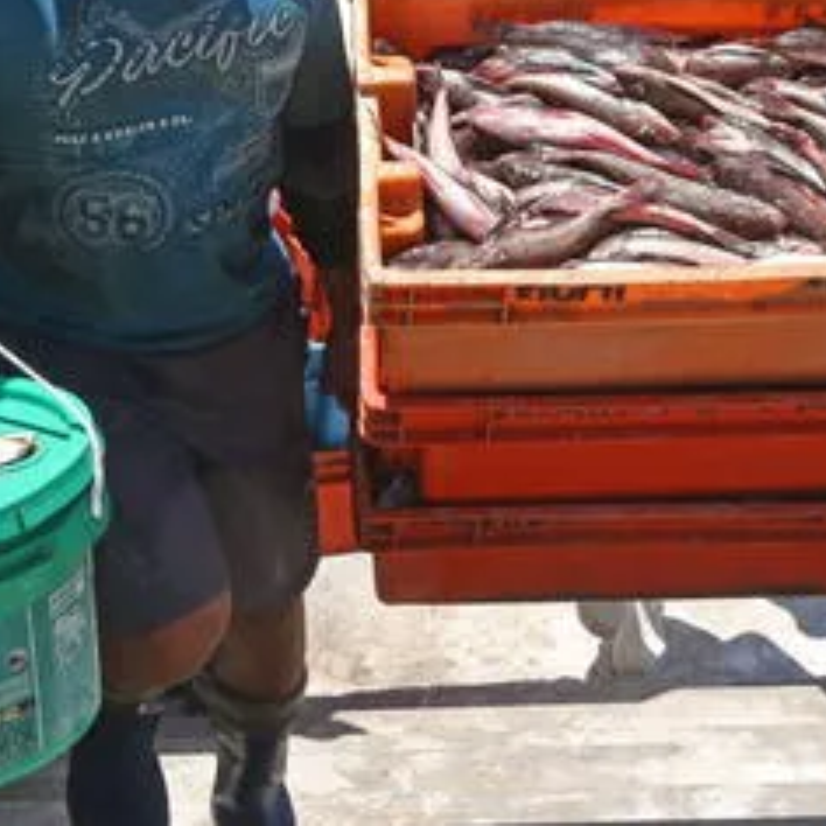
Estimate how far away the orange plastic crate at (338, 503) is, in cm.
451.2
